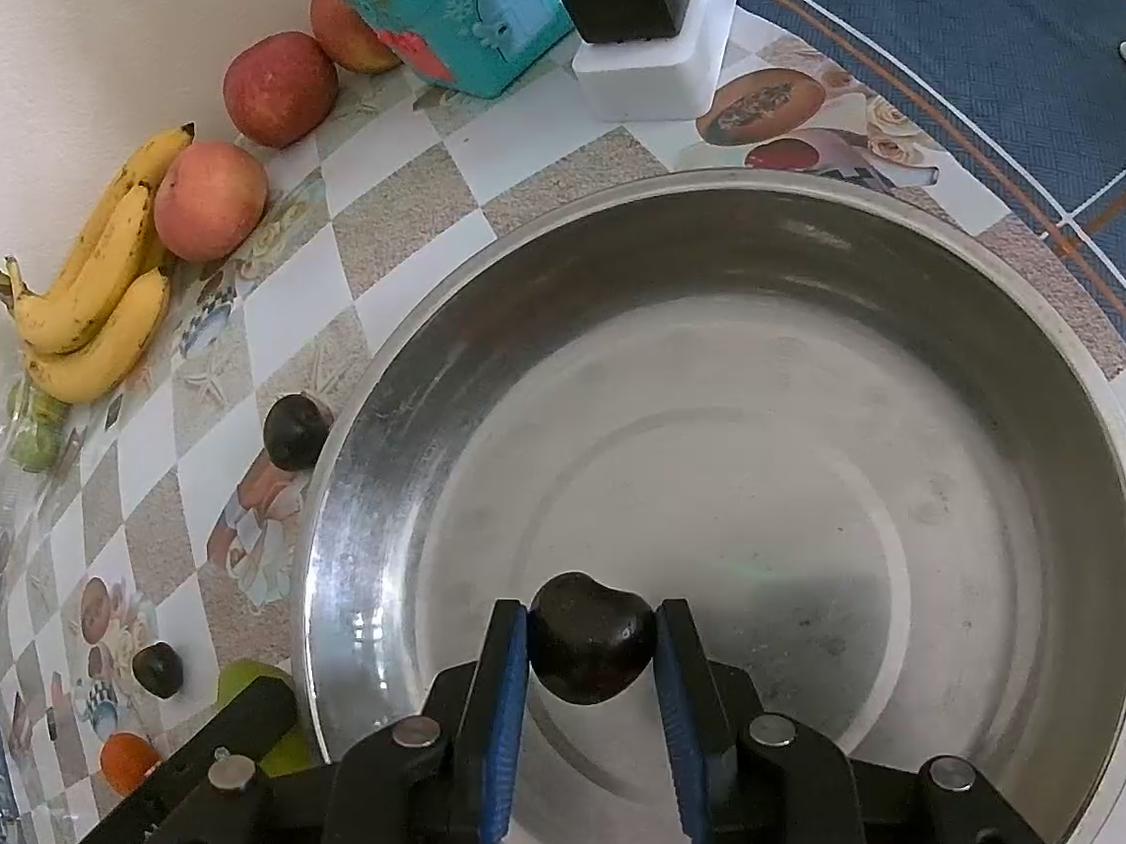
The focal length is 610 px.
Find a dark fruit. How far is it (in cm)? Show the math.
Position in the image: (594, 637)
Edges: (529, 618), (645, 666)
Size in pixels = sqrt((645 - 529)**2 + (666 - 618)**2) = 126 px
Physical size ~ 2.5 cm
Distance = focal length * physical size / size in pixels = 610 * 2.5 / 126 = 12.1 cm
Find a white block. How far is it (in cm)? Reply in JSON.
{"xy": [637, 77], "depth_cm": 18.9}
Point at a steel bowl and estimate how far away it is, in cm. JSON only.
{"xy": [780, 402], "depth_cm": 16.3}
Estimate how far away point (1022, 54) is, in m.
0.154
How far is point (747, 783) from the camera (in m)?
0.071
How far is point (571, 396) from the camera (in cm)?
18.7
